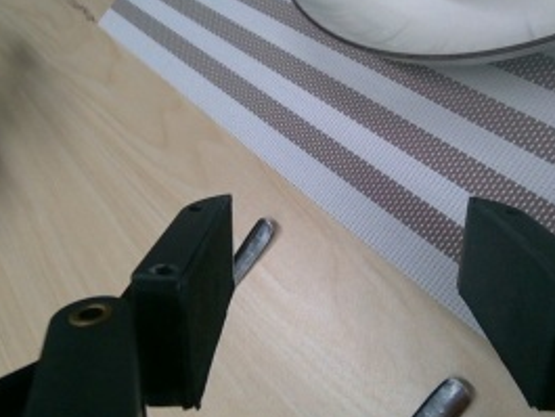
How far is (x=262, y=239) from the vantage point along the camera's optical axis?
19.7 centimetres

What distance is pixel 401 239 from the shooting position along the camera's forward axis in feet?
0.548

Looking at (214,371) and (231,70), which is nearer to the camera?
(214,371)

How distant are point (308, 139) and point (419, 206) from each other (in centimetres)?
6.0

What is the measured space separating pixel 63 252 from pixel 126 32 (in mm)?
146

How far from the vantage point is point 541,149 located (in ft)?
0.490

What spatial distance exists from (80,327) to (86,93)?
273 mm

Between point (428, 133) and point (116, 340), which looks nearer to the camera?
point (116, 340)

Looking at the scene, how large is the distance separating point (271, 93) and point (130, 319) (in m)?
0.169

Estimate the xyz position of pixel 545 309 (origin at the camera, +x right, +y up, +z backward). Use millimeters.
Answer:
(42, -16, -69)

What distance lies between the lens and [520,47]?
5.09 inches

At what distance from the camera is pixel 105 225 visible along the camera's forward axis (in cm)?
25.7

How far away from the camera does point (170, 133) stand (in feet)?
0.819

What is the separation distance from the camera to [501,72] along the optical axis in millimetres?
163

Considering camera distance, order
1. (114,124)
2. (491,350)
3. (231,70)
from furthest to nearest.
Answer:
(114,124), (231,70), (491,350)

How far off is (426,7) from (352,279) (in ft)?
0.372

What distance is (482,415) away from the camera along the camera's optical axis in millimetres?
139

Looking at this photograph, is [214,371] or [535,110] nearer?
[535,110]

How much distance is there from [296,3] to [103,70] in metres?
0.168

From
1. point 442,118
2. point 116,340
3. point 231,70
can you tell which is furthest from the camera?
point 231,70

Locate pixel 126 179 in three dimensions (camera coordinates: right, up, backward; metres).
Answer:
(-0.083, 0.016, -0.258)

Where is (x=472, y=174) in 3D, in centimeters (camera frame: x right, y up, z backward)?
(7.0, 1.2, -15.9)

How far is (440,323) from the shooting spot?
152 millimetres
